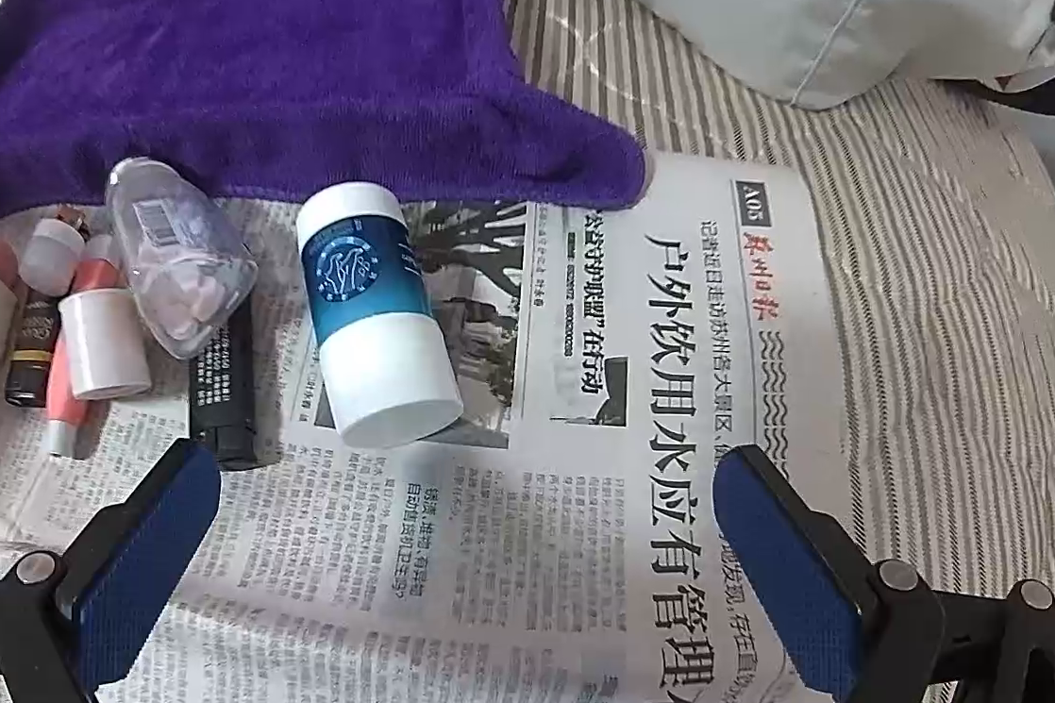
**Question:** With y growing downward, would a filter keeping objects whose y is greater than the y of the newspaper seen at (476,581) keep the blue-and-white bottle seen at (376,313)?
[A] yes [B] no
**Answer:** [B]

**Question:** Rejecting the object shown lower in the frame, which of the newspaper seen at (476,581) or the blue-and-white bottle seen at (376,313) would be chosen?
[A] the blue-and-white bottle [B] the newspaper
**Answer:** [A]

